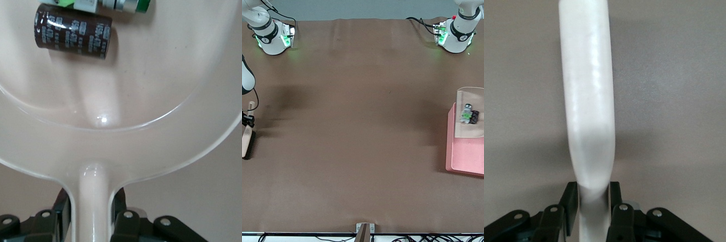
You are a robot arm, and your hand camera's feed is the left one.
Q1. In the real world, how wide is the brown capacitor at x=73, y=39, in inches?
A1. About 1.2in

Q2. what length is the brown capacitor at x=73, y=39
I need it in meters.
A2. About 0.055m

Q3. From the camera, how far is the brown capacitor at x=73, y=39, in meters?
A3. About 0.155m

